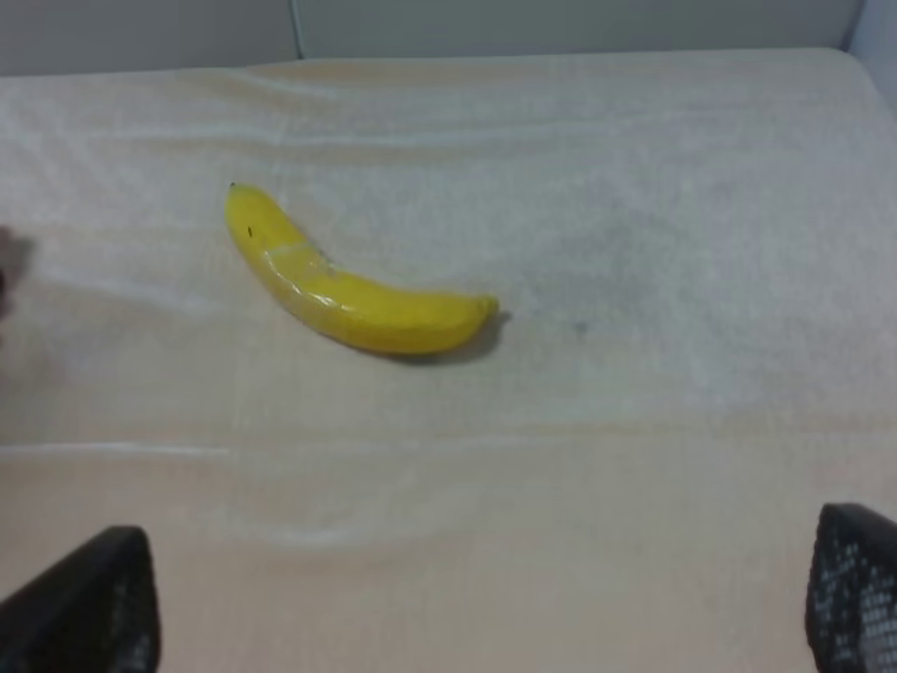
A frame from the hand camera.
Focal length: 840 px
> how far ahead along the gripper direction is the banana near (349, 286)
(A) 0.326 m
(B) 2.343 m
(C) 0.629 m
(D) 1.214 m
A
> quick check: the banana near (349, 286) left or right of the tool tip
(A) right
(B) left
B
